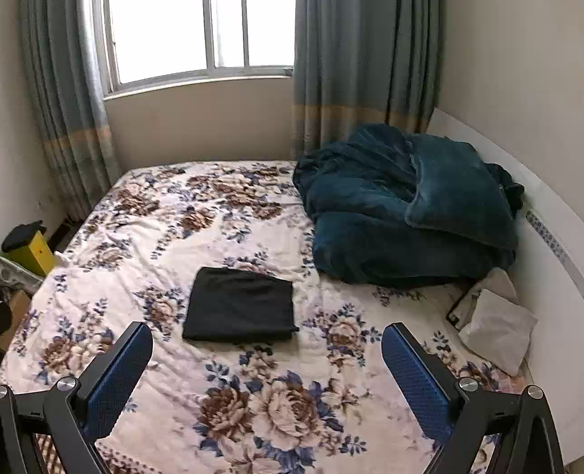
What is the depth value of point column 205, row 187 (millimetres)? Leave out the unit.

1229

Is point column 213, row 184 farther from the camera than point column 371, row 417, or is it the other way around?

point column 213, row 184

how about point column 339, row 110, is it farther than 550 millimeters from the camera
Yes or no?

Yes

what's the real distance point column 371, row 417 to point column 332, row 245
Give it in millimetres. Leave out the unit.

502

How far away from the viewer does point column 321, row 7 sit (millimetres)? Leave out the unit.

998

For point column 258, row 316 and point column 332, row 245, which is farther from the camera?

point column 332, row 245

